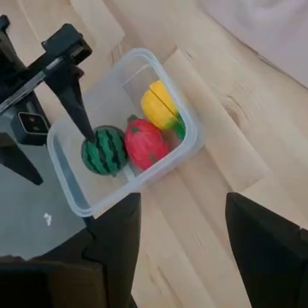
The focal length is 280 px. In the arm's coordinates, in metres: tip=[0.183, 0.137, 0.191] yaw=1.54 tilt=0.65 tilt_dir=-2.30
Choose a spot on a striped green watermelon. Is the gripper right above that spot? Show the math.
Striped green watermelon: pixel (103, 151)
Going straight down, the gripper lands at: (272, 181)
Error right in the picture ≈ -0.182 m
Error up in the picture ≈ 0.031 m
Picture right, in the arm's axes = (cos(yaw), sin(yaw)) = (cos(1.54), sin(1.54)) = (0.031, 1.000)
Picture up, in the arm's axes = (-sin(yaw), cos(yaw)) = (-1.000, 0.031)
Move = error right × picture right + error up × picture up = -0.182 × (0.031, 1.000) + 0.031 × (-1.000, 0.031) = (-0.037, -0.181) m
Goal = tip + move = (0.183, 0.137) + (-0.037, -0.181) = (0.146, -0.044) m
Length of the move = √((-0.037)² + (-0.181)²) = 0.185 m
Lined up (within 0.02 m)? 0.185 ≥ 0.02, so no
